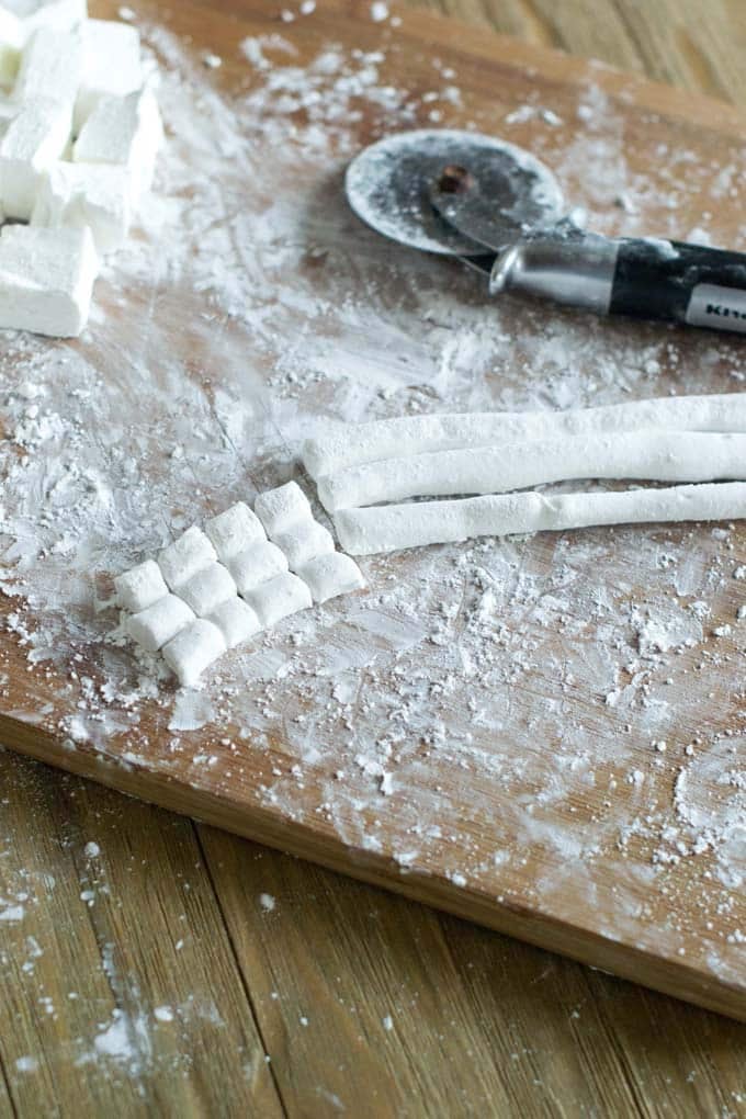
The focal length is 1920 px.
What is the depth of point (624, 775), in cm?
47.0
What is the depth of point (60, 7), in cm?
58.9
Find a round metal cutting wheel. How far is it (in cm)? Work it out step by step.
Position in the image: (419, 167)
Opposite edges: (346, 184), (561, 191)
Apparent size = √((561 − 346)² + (191 − 184)²) = 215 px
Real size ≈ 6.5 cm
Depth = focal length × real size / apparent size = 1920 × 6.5 / 215 = 58.0 cm
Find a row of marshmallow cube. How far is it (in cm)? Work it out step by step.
Position in the image: (233, 580)
Opposite edges: (127, 632), (329, 534)
Apparent size = √((329 − 127)² + (632 − 534)²) = 225 px
Real size ≈ 5.7 cm
Depth = focal length × real size / apparent size = 1920 × 5.7 / 225 = 48.6 cm
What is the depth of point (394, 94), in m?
0.62
